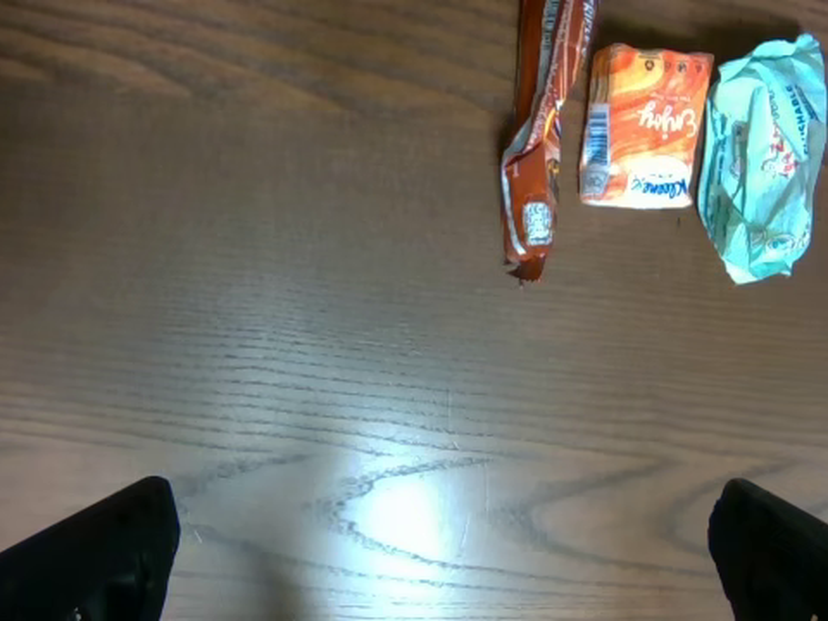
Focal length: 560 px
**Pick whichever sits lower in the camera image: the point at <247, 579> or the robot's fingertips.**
the point at <247, 579>

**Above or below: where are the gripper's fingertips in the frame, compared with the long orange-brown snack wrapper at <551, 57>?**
below

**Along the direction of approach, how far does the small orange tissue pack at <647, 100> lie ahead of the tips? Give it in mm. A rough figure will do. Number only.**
204

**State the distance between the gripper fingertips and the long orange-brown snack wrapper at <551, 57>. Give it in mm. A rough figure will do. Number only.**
216

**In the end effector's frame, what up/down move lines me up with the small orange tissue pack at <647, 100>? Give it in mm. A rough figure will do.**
46 up

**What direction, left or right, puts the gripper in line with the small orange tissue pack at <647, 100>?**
right

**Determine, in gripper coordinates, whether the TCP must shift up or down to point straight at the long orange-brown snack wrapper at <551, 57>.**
up

